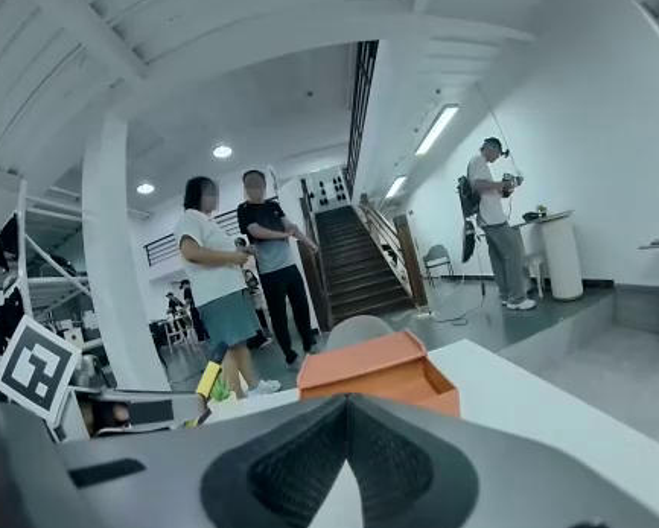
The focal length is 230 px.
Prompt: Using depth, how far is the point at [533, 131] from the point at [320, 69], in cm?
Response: ~528.2 centimeters.

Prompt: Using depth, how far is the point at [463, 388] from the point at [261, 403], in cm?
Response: ~43.8 centimeters.

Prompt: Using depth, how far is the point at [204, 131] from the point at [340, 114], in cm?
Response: ~405.8 centimeters.

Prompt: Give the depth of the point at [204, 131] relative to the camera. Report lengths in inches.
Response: ~227.1 inches.

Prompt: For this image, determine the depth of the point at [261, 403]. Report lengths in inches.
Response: ~18.7 inches.

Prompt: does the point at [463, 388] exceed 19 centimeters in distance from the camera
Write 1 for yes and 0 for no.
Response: 1

